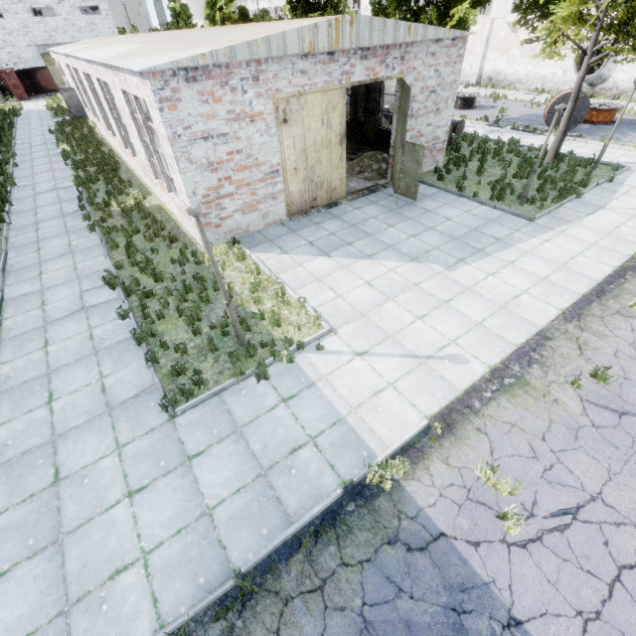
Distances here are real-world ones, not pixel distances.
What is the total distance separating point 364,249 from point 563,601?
897 centimetres

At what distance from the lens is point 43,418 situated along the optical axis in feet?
21.2

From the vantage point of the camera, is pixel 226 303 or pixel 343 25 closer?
pixel 226 303

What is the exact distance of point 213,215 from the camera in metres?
10.7

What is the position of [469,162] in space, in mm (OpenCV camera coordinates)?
(7789, -7993, 16344)

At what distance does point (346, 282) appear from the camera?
9344 millimetres

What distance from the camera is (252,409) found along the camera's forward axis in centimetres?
639

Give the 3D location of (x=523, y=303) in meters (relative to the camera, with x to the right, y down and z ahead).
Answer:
(5.35, -0.38, 8.30)

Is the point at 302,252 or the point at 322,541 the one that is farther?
the point at 302,252

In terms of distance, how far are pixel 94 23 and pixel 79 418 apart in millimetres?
72969

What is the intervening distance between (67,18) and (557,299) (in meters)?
75.7

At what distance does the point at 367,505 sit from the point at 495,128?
24.3 m

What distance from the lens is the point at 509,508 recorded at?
15.7 ft

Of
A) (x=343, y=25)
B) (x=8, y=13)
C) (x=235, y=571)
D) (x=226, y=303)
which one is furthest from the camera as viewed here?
(x=8, y=13)

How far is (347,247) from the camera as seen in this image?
35.3 feet

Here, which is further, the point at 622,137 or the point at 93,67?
the point at 622,137

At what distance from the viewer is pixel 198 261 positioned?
1033 cm

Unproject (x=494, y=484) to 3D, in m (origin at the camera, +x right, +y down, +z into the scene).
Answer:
(2.77, 2.61, 4.99)

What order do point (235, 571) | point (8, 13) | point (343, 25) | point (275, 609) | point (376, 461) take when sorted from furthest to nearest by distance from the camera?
point (8, 13), point (343, 25), point (376, 461), point (235, 571), point (275, 609)

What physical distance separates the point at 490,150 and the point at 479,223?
8.35 m

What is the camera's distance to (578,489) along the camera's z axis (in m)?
5.04

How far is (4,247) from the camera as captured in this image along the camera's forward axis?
461 inches

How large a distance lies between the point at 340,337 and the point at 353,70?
944cm
